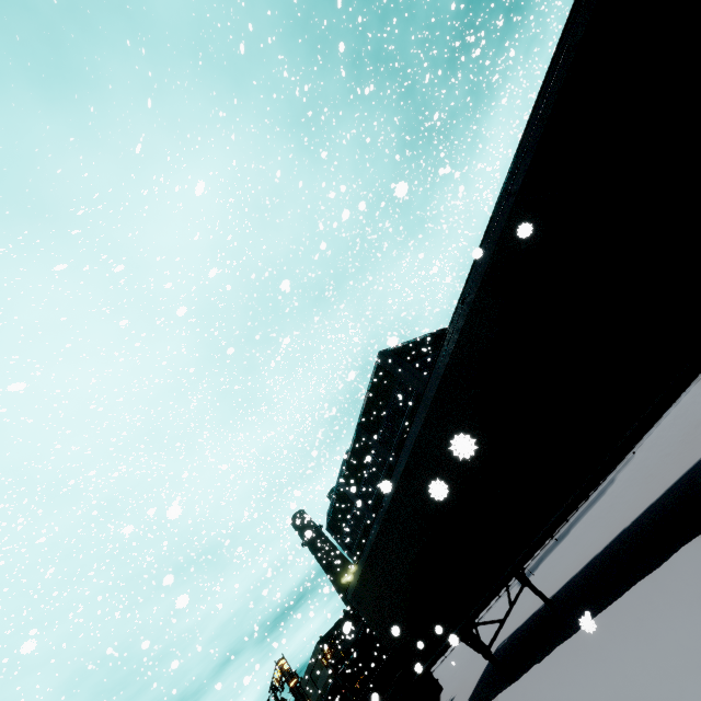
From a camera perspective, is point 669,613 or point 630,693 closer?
point 630,693

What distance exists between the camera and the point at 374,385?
98.1ft

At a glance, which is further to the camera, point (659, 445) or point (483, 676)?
point (483, 676)

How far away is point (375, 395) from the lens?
3012 cm

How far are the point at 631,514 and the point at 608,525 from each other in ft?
4.29

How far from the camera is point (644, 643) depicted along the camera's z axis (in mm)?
2928

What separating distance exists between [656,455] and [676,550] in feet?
13.8

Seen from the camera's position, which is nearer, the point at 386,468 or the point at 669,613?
the point at 669,613

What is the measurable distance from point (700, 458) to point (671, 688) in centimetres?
548

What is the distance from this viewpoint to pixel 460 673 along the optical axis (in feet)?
44.1

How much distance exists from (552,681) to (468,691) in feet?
29.0

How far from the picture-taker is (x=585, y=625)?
3938 mm

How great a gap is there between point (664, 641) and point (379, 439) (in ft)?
95.1

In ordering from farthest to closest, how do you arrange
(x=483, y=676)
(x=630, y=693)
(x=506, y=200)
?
1. (x=483, y=676)
2. (x=506, y=200)
3. (x=630, y=693)

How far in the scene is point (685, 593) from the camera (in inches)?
113

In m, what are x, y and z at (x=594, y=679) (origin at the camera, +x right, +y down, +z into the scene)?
(2.25, 3.04, 3.23)

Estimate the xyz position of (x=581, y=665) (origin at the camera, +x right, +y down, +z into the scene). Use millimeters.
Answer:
(2415, 3299, 3672)

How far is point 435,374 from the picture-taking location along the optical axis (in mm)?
6312

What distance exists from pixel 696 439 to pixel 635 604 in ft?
17.6

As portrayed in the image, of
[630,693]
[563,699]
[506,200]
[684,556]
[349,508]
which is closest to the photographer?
[630,693]

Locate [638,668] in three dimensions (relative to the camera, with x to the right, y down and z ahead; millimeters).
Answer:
(2264, 2505, 2760)

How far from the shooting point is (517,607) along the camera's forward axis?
11.6 meters

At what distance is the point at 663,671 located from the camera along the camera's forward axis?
250 centimetres
